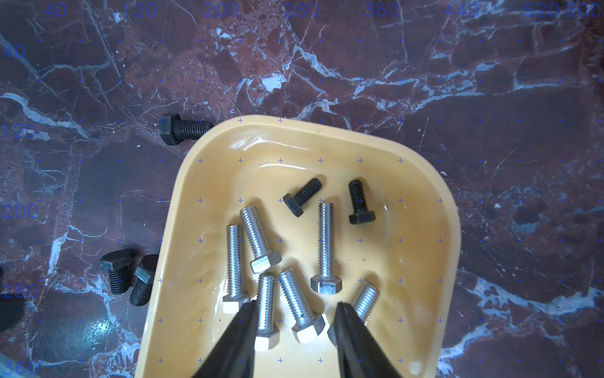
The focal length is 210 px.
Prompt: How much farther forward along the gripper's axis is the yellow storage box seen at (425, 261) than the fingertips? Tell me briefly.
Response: Approximately 3.4 cm.

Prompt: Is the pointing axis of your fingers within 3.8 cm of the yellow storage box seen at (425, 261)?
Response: no

